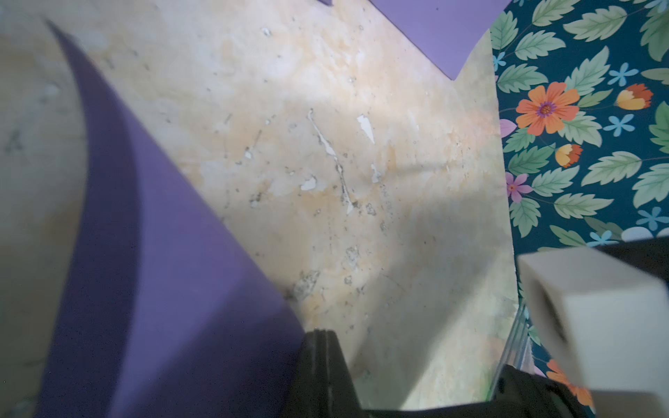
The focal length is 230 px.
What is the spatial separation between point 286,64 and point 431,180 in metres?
0.17

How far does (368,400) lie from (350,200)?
0.11m

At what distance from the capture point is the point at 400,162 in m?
0.18

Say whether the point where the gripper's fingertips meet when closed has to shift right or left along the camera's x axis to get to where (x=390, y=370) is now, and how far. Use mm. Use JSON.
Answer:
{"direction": "right", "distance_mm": 43}

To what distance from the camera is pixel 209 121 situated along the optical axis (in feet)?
0.29

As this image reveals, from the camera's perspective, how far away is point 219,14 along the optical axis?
93mm

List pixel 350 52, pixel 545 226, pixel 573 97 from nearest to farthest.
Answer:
pixel 350 52, pixel 573 97, pixel 545 226

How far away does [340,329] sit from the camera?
12.5 centimetres

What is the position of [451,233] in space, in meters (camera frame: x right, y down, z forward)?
(0.134, 0.024, 0.246)

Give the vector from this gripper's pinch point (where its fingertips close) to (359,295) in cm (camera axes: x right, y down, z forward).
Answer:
(2.0, -0.3, 4.2)

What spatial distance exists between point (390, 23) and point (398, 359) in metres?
0.24

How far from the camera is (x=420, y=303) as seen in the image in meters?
0.19

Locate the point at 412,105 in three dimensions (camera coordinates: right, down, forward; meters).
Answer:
(0.077, -0.087, 0.206)

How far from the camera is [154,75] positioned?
77mm

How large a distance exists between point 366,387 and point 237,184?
129mm

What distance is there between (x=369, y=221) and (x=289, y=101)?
0.08m

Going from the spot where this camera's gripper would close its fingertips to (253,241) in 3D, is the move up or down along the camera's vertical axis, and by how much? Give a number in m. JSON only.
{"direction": "up", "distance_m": 0.038}

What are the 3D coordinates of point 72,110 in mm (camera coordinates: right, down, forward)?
(-68, -25, 63)

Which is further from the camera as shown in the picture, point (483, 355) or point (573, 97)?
point (573, 97)

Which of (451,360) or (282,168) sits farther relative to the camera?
(451,360)

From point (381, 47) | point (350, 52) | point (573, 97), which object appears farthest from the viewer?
point (573, 97)

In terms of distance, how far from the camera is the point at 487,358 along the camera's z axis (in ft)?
0.98

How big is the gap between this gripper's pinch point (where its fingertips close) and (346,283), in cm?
3.9

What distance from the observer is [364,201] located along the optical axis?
147 mm

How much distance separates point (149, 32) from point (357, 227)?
11.9 centimetres

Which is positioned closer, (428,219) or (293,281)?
(293,281)

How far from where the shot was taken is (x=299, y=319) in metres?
0.11
